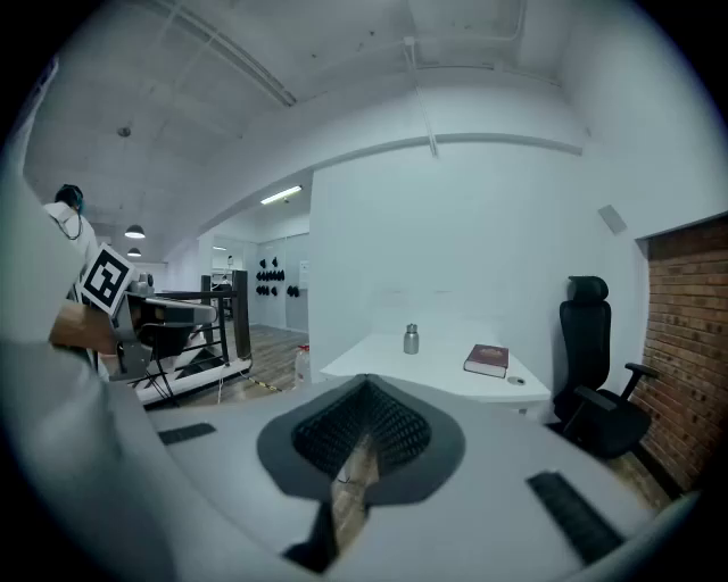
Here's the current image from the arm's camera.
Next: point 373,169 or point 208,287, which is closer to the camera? point 373,169
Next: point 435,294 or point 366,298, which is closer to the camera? point 435,294
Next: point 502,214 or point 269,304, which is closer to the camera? point 502,214
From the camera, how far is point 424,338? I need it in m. Approximately 1.039 m.
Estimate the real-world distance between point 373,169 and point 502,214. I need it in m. My estimate is 0.983 m.
